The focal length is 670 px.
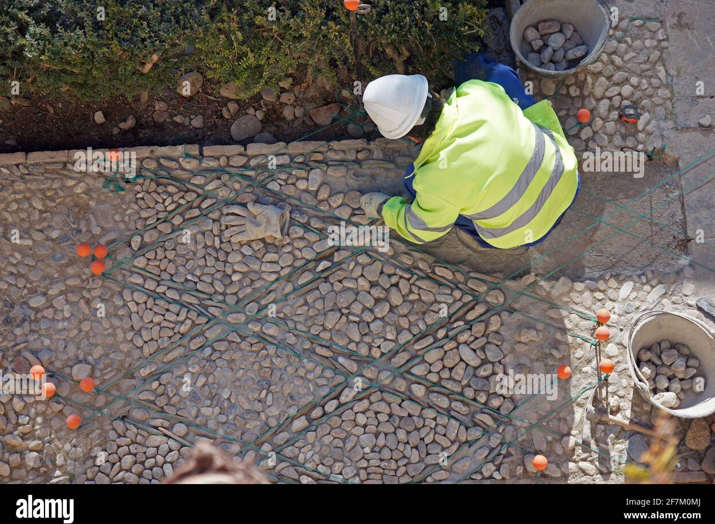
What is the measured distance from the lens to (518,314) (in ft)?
16.3

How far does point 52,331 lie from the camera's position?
5022 mm

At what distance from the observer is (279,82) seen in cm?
531

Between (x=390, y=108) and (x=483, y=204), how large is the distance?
0.81 meters

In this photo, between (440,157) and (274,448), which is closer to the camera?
(440,157)

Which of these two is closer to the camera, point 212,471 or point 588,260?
point 212,471

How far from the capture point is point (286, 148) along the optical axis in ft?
17.1

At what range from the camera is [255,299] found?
5.02m

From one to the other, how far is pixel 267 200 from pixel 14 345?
2.15 m

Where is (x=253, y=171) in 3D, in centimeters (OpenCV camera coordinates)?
(-80, -70, 518)

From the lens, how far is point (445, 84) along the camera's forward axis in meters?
5.19

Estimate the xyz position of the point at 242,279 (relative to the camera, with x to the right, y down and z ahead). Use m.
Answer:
(-0.86, 0.13, 5.05)

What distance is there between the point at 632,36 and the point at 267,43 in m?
2.90

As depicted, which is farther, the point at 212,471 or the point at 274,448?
the point at 274,448

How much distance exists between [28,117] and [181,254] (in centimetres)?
175

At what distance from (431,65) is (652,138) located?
6.00 ft

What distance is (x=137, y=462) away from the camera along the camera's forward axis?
15.7ft

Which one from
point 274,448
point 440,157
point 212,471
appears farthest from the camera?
point 274,448

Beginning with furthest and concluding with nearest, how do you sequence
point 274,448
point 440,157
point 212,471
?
1. point 274,448
2. point 440,157
3. point 212,471

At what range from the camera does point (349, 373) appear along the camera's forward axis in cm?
487

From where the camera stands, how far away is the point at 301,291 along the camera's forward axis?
16.5ft

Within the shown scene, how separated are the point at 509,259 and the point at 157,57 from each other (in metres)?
3.01

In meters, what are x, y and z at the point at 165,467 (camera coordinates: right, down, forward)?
(-1.35, 1.45, 4.76)
